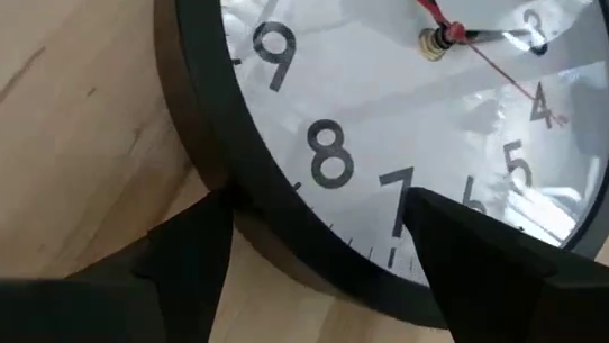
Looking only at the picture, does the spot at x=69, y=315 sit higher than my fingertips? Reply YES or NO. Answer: NO
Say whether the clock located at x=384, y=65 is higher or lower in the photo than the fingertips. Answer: higher
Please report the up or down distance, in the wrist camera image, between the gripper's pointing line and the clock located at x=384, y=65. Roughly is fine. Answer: up 0.04 metres
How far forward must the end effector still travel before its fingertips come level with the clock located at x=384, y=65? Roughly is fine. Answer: 0.05 metres
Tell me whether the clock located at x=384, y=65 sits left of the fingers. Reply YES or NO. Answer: NO
